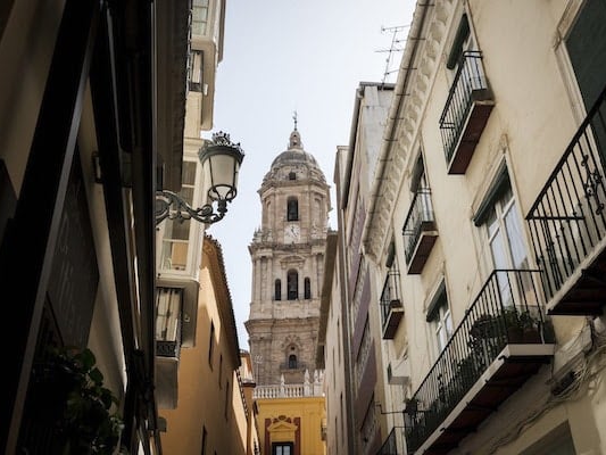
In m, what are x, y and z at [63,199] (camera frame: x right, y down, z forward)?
(-0.84, -0.10, 2.32)

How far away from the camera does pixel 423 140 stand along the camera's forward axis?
41.5 feet

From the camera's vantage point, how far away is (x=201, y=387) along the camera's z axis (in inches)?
709

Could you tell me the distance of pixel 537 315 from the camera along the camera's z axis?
743cm

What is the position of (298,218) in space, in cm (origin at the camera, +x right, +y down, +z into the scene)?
(-43, -81, 6313)

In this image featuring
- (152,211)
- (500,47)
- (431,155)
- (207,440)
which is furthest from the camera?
(207,440)

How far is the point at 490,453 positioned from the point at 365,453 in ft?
41.0

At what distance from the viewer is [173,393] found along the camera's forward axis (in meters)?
12.5

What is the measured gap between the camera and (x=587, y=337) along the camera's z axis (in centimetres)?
619

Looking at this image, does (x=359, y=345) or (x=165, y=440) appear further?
(x=359, y=345)

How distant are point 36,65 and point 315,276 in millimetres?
57372

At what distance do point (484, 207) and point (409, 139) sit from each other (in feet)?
14.7

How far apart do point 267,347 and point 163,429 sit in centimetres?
4258

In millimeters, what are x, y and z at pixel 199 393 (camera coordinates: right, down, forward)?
(-2749, 4395, 17643)

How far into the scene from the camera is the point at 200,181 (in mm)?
11556

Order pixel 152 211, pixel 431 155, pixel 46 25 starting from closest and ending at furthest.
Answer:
pixel 46 25 → pixel 152 211 → pixel 431 155

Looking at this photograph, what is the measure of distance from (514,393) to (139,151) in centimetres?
543

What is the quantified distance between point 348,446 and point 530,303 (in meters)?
17.9

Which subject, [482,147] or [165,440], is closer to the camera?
[482,147]

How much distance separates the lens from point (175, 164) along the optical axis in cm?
919

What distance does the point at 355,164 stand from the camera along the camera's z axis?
22733mm

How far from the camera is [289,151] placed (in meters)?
69.0

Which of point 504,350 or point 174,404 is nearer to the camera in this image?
point 504,350
